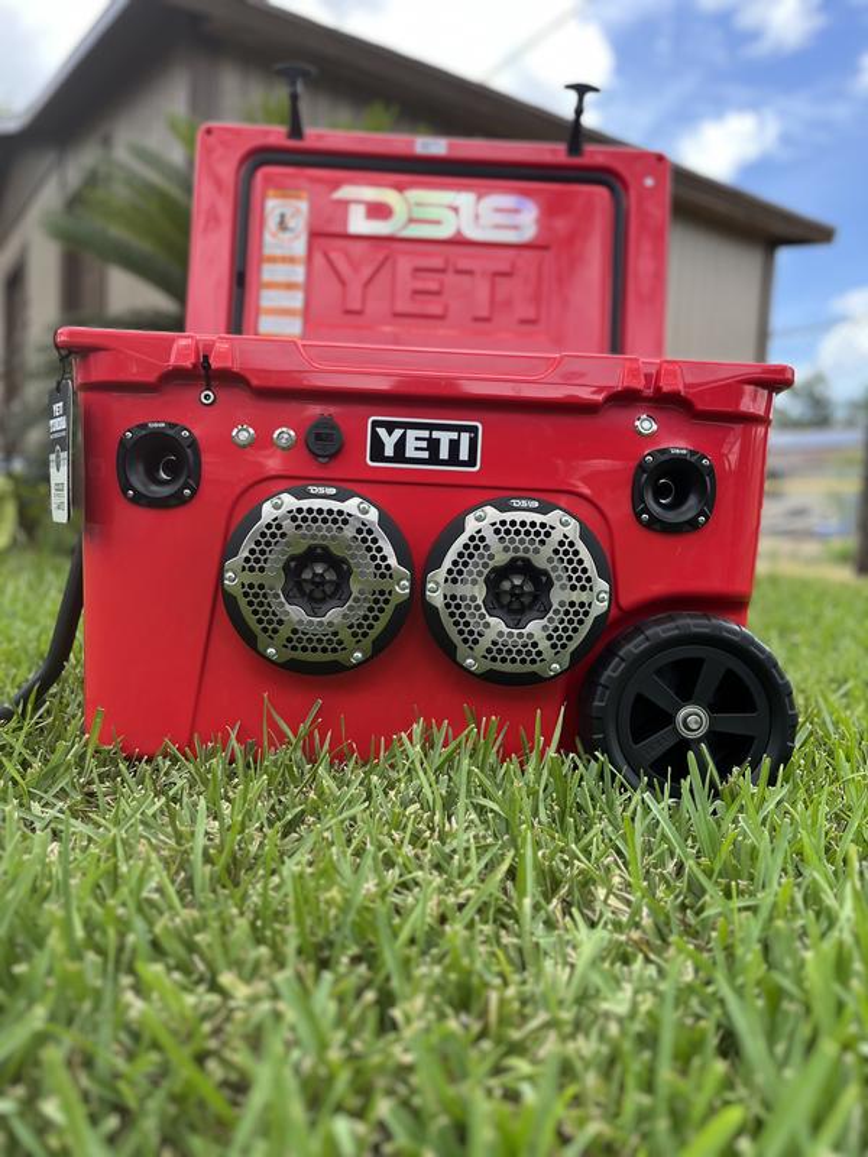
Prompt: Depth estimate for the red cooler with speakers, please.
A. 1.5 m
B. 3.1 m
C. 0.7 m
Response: A.

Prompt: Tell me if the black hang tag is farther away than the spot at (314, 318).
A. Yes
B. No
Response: B.

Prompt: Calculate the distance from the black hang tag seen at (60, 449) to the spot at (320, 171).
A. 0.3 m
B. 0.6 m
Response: B.

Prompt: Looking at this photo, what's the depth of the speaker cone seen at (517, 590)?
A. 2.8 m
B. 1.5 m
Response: B.

